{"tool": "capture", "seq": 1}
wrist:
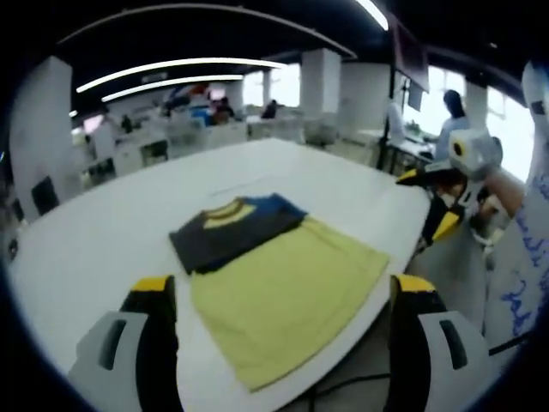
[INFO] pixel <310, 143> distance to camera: 3.52m
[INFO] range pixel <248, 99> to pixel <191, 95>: 1.96m
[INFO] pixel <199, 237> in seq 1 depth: 0.39m
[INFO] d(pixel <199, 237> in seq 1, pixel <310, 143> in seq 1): 3.45m
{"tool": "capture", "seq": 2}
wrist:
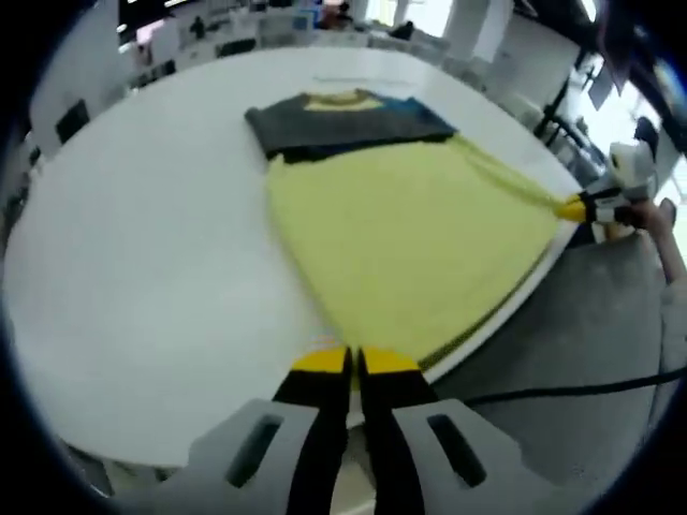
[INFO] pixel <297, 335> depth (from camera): 0.16m
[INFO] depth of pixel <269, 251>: 0.19m
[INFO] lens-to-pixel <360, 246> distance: 0.19m
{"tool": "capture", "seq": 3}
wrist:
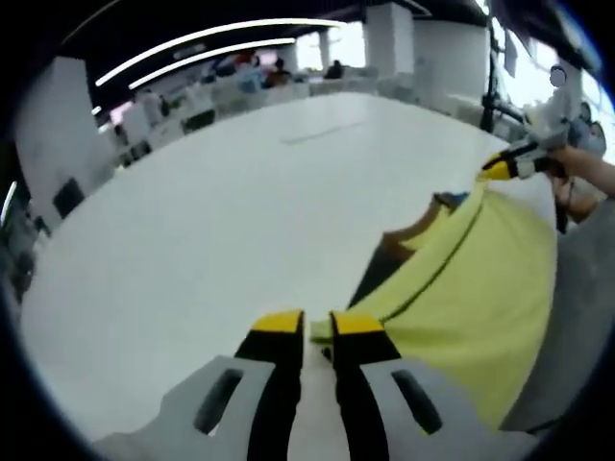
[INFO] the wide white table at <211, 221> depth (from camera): 0.26m
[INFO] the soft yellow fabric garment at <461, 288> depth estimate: 0.16m
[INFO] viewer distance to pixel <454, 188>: 0.28m
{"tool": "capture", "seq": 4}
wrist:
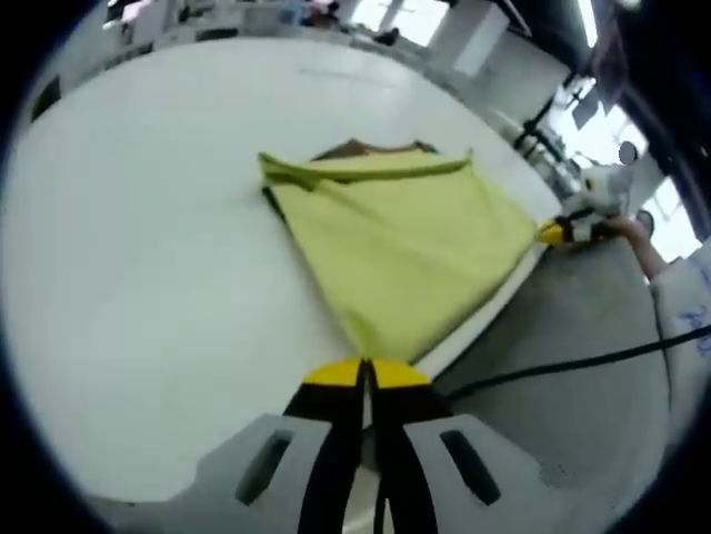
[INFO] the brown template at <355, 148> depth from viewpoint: 0.24m
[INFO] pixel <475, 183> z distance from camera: 0.33m
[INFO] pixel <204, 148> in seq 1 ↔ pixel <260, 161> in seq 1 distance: 1.33m
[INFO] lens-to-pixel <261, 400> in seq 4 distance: 0.10m
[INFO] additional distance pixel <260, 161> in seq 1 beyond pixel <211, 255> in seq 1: 0.53m
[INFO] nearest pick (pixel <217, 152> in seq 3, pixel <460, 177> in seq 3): pixel <460, 177> in seq 3
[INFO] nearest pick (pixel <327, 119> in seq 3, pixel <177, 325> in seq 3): pixel <177, 325> in seq 3
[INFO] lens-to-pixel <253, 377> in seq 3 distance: 0.05m
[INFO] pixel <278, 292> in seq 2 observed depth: 0.17m
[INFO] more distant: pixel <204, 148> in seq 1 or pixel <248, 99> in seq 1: pixel <248, 99> in seq 1
